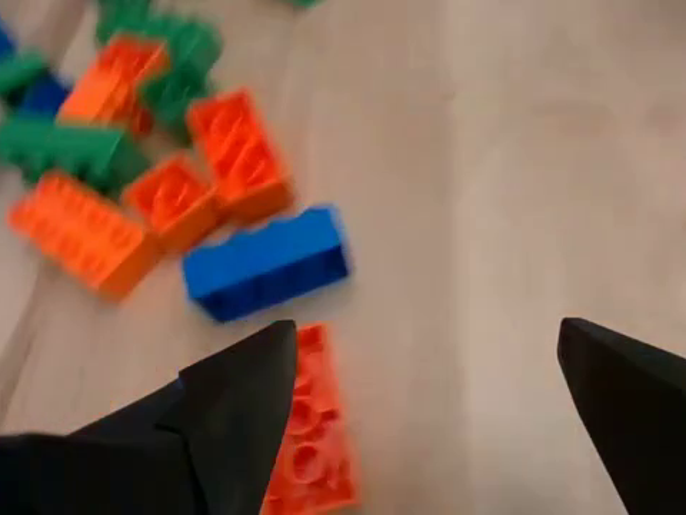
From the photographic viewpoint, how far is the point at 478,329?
0.199 metres

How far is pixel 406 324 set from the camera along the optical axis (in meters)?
0.204

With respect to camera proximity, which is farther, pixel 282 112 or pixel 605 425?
pixel 282 112

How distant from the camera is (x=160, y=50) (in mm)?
268

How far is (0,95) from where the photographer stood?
0.872 ft

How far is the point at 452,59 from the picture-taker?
0.281 m

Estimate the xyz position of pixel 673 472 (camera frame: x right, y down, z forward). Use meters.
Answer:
(0.051, 0.033, 0.066)

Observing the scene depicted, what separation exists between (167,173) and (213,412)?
185 millimetres

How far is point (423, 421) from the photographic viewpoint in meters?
0.184

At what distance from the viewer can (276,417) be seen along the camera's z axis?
93 mm

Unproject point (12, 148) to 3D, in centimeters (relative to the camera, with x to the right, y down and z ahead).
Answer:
(-15.9, -5.3, 23.9)

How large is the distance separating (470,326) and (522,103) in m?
0.141

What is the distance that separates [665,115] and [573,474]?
0.668 ft

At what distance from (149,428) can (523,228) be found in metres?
0.200

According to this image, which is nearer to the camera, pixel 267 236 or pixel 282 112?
pixel 267 236

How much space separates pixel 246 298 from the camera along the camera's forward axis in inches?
7.91

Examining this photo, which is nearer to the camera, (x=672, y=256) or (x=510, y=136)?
(x=672, y=256)

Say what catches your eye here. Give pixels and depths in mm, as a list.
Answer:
- orange block (309,428): 168 mm
- blue block (267,263): 189 mm
